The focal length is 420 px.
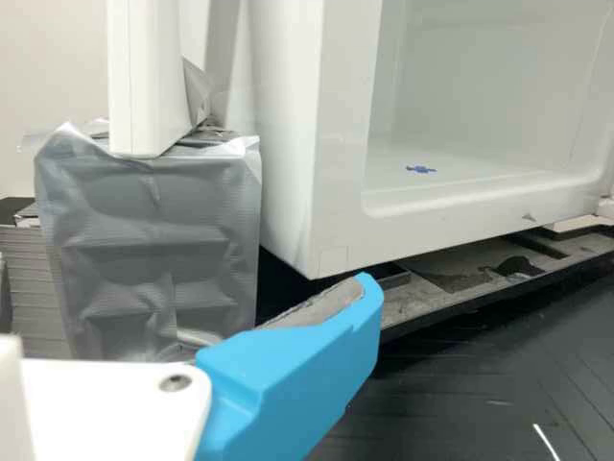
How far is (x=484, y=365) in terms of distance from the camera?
0.754 feet

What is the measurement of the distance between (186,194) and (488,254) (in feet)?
0.79

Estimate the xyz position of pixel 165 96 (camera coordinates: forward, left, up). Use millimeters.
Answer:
(190, 66, 60)

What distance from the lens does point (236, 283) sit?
0.21 m

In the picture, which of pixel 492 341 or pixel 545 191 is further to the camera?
pixel 545 191

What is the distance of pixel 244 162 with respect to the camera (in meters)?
0.19

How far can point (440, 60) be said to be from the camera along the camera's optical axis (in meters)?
0.51

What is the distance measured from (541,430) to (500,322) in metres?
0.09

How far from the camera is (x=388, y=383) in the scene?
8.42 inches

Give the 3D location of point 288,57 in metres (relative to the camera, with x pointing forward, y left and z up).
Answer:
(0.210, 0.011, 0.087)

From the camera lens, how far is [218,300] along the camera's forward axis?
0.699 feet

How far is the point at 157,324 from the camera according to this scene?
21.2 cm

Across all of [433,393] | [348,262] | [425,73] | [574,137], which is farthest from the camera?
[425,73]

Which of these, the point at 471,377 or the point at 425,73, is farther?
the point at 425,73

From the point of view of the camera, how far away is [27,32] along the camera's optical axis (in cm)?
86.3

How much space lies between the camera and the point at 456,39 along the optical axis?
488 mm

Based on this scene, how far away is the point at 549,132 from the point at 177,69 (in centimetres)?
35.5

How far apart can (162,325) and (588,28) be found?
0.42 metres

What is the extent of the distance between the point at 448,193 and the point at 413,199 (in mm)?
35

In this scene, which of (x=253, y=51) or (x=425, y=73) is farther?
(x=425, y=73)

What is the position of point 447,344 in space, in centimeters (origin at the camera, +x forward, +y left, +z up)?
(24.6, -8.0, -6.7)

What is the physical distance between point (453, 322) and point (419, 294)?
0.03 meters

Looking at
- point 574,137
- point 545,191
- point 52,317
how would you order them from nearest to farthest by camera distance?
point 52,317 → point 545,191 → point 574,137
